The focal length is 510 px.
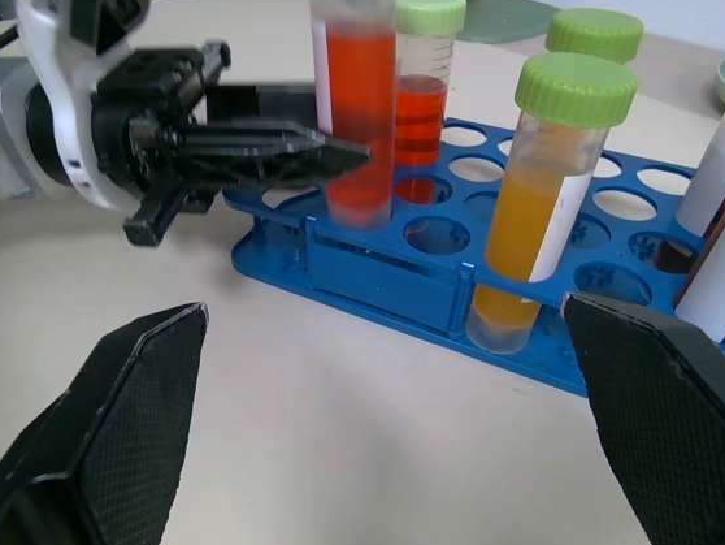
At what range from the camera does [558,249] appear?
0.191 metres

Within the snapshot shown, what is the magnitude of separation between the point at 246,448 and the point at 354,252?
9.1cm

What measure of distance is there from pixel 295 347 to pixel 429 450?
0.075 m

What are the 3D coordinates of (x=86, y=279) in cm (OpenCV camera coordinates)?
(-14.5, 0.3, 26.0)

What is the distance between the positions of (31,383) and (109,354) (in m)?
0.179

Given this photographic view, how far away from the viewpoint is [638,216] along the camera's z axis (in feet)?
0.831

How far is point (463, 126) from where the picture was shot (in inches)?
12.03

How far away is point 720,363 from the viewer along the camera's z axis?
6.9 cm

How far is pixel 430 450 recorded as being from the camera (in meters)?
0.194

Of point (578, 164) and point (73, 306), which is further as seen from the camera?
point (73, 306)

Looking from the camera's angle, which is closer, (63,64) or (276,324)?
(63,64)

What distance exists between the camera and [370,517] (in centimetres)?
17.3

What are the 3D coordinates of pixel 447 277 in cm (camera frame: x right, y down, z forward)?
(3.4, 0.2, 21.0)

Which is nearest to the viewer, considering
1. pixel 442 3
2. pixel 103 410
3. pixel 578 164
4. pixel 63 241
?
pixel 103 410

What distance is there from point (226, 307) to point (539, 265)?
0.145 meters

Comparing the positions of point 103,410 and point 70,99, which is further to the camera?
point 70,99

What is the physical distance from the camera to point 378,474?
0.185m

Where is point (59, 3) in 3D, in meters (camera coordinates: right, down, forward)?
(-0.102, -0.090, 0.167)

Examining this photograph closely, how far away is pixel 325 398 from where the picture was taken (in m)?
0.210

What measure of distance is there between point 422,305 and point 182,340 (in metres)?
0.147

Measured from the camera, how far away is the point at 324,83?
0.181 metres

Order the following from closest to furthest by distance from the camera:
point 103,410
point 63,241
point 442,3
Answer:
point 103,410, point 442,3, point 63,241
